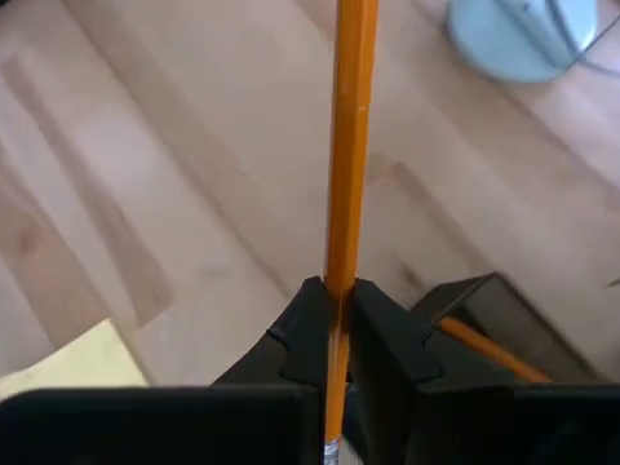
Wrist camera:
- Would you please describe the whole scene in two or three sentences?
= A dark gripper is holding an orange pencil upright above a light wooden surface. A dark, open container with another orange stick-like object in it is at the lower right, and a pale yellow piece of what looks like paper is at the lower left. Part of a light blue object with a cable near it can be seen in the top right corner.
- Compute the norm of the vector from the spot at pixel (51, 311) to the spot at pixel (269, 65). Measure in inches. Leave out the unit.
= 9.2
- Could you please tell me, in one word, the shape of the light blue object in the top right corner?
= Round
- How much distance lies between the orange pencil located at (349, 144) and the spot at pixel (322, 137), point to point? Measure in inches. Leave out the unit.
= 8.6
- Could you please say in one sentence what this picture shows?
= The picture shows a dark gripper holding an orange pencil over a wooden surface with a few other objects around it.
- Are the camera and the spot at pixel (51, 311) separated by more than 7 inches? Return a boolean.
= True
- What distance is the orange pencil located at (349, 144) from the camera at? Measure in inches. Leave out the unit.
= 3.5
